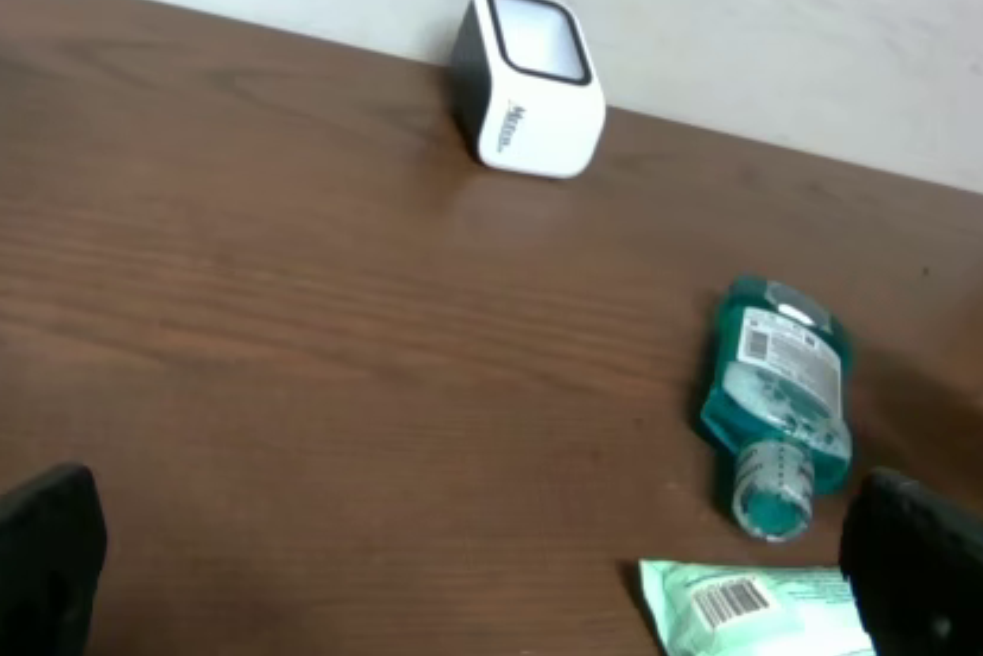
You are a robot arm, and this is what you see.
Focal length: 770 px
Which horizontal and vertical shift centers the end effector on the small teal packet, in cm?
9.5 right / 16.4 down

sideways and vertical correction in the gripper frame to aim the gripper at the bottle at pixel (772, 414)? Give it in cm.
13.9 right / 15.4 down

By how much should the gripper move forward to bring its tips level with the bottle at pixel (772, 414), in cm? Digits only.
21.0

